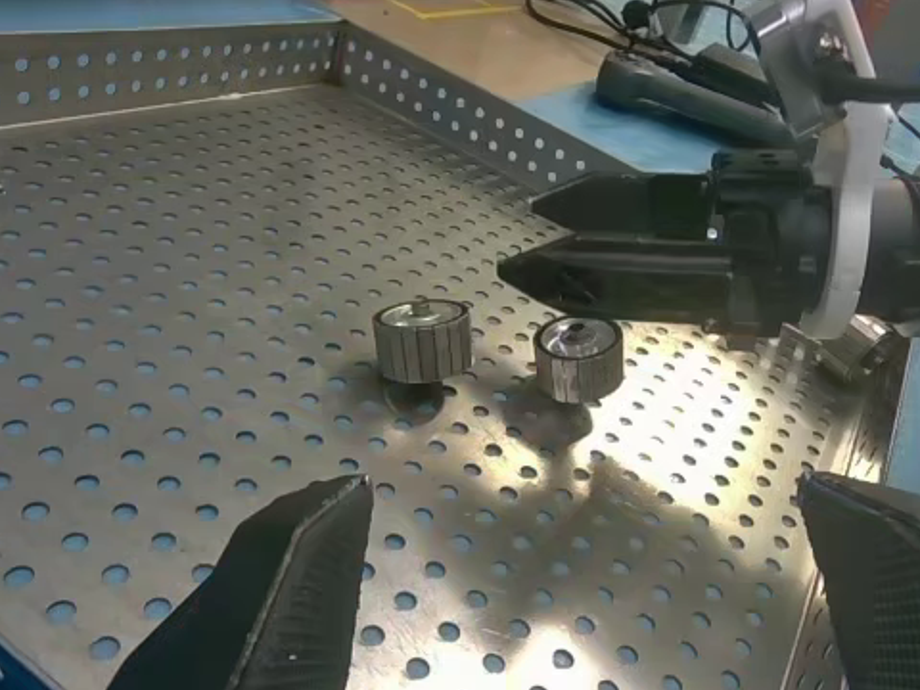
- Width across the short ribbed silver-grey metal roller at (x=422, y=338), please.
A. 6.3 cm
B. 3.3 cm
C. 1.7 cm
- B.
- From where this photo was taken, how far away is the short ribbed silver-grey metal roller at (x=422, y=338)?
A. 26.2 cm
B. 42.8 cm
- A.
